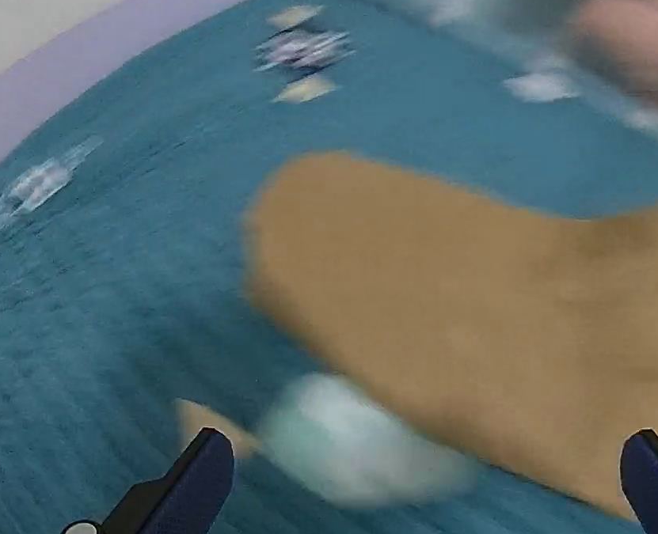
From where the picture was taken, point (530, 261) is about 23.5 cm away.
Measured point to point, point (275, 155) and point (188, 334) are 13.7 cm apart.
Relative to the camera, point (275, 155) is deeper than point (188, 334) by 7.6 cm.
